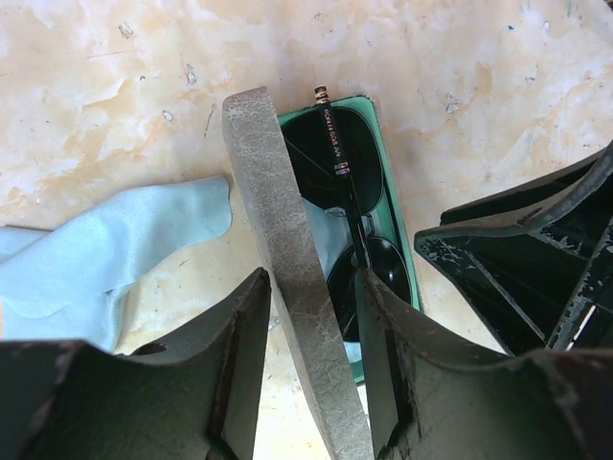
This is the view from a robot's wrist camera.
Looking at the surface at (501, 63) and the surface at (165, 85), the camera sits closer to the surface at (165, 85).
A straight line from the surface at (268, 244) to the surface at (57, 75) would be 15.1 cm long.
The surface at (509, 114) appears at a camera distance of 23.7 cm.
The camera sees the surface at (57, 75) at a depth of 18.9 cm.
